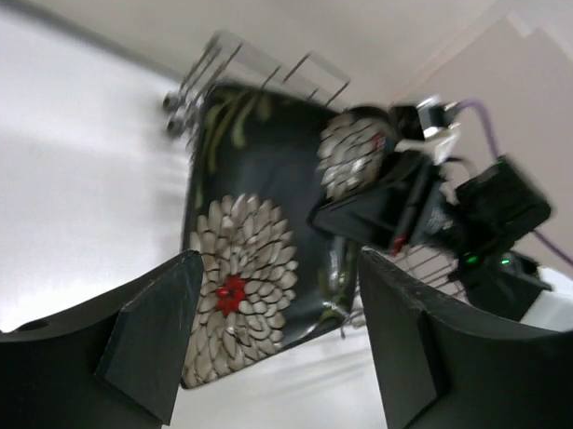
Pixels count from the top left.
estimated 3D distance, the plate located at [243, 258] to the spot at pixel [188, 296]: 10.4 cm
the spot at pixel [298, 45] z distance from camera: 74.0 cm
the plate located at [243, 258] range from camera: 23.9 cm
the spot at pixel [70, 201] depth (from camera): 42.3 cm
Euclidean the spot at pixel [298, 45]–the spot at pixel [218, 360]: 67.3 cm
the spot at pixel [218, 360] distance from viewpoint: 23.4 cm
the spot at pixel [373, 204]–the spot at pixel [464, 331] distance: 25.6 cm
